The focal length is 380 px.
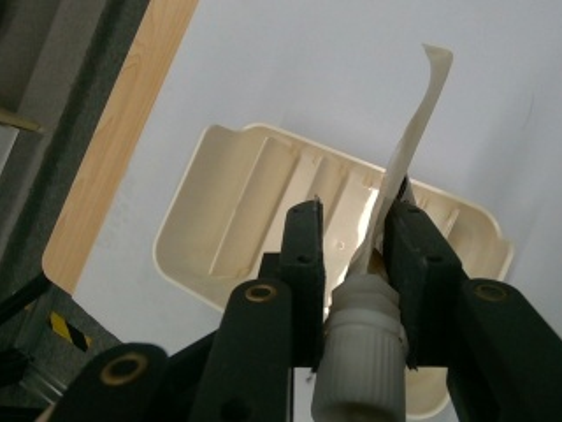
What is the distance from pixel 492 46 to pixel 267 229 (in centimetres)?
25.2

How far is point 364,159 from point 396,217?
24.8 centimetres

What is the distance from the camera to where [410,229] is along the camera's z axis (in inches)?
3.53

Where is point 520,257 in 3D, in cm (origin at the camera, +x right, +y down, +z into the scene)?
(18.9, 3.7, 28.4)

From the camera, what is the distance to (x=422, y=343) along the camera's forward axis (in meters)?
0.077

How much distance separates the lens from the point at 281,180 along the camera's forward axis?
1.147 feet

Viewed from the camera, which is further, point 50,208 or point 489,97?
point 50,208

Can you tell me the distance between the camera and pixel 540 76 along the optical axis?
291 mm

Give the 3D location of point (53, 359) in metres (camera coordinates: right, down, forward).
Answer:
(-0.682, 0.448, 1.203)

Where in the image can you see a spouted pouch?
[406,150]

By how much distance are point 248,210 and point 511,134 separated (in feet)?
0.741

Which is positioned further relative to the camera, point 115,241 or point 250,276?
point 115,241

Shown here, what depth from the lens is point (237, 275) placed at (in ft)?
1.133

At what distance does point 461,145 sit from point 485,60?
75 millimetres

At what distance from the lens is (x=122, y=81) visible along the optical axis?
475 mm

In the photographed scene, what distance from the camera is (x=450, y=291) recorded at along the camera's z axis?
7.5 cm

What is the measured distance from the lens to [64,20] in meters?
1.329

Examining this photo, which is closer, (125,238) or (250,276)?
(250,276)

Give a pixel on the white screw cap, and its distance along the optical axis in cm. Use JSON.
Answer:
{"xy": [359, 357], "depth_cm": 7.4}
